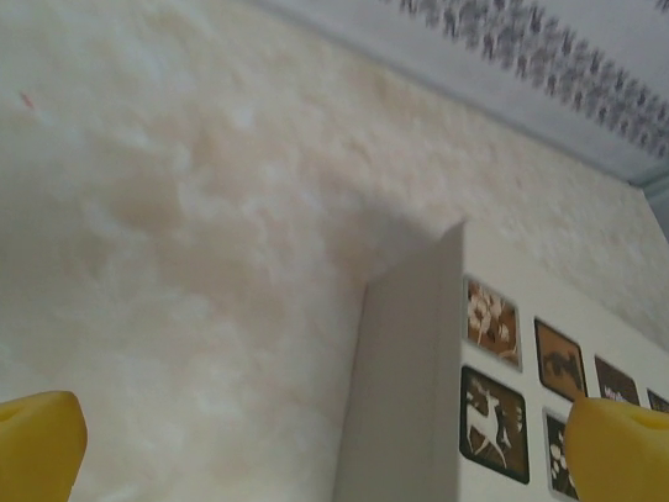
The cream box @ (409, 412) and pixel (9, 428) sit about 17 cm from each other.
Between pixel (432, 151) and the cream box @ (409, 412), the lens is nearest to the cream box @ (409, 412).
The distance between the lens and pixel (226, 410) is 23 cm.
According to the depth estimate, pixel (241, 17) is 36 cm from the camera.
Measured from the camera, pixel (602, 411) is 9 cm away.
